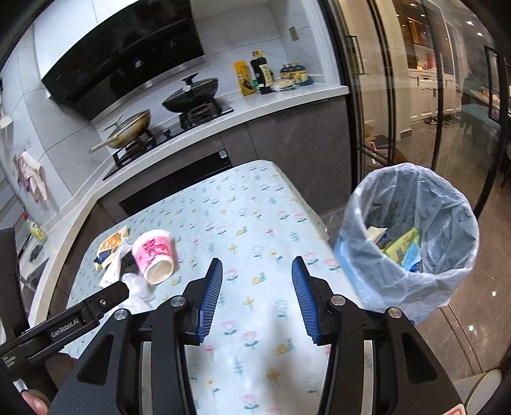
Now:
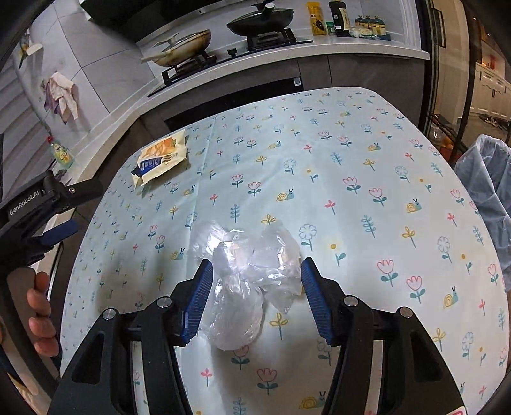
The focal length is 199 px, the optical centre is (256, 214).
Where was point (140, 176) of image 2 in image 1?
[99, 263]
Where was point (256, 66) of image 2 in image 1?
[185, 147]
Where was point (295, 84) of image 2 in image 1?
[221, 156]
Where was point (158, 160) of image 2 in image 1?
[110, 251]
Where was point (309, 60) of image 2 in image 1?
[230, 131]
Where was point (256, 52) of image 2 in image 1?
[186, 131]
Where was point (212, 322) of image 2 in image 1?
hidden
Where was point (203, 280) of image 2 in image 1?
on the gripper
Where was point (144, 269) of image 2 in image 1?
hidden
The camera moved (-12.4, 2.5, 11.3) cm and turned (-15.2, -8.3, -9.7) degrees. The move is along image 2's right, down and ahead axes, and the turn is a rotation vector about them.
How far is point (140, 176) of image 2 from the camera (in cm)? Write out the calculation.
Match in image 1: (99, 263)
Lens distortion: too large to triangulate
Estimated depth ≈ 29.9 cm
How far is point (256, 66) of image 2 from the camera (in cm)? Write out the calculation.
Match in image 1: (185, 147)
Lens distortion: too large to triangulate
Estimated depth ≈ 57.5 cm
